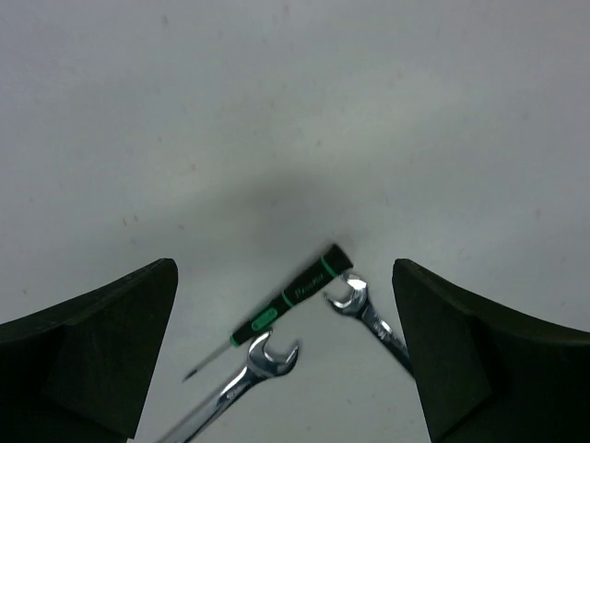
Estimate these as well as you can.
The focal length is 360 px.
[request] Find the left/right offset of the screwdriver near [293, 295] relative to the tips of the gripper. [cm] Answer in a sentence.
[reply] The side-to-side move that centers the gripper on the screwdriver near [293, 295] is 0.3 centimetres right.
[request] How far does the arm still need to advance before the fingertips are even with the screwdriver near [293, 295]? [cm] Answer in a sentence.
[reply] To be level with the screwdriver near [293, 295], the gripper must still advance 3.0 centimetres.
